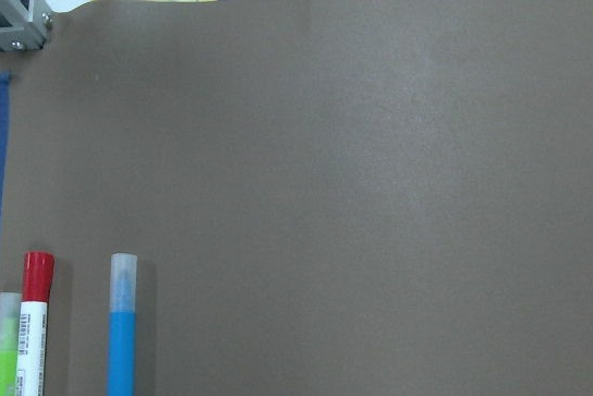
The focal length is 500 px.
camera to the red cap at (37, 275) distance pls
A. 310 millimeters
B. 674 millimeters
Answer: A. 310 millimeters
